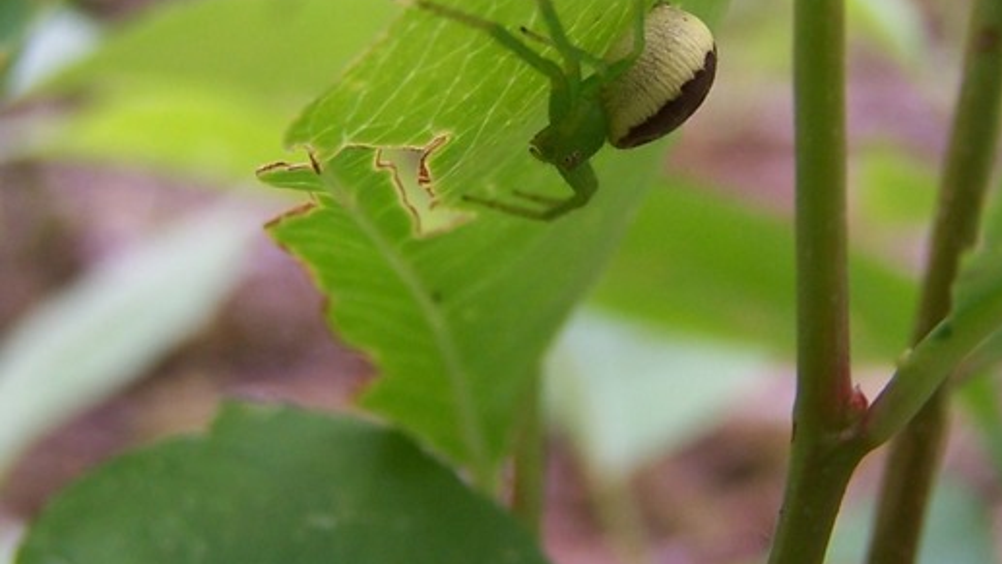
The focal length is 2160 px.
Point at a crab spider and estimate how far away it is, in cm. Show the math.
Location: (597, 84)
Endpoints: (466, 196), (710, 33)
Apparent size = sqrt((710 - 466)^2 + (196 - 33)^2) = 293 px
Physical size: about 1.1 cm
Distance from the camera = focal length * physical size / apparent size = 2160 * 1.1 / 293 = 8.1 cm
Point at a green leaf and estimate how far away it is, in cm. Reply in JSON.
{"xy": [479, 134], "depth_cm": 7.3}
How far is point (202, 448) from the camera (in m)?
0.086
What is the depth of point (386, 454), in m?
0.086
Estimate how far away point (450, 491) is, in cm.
8.5
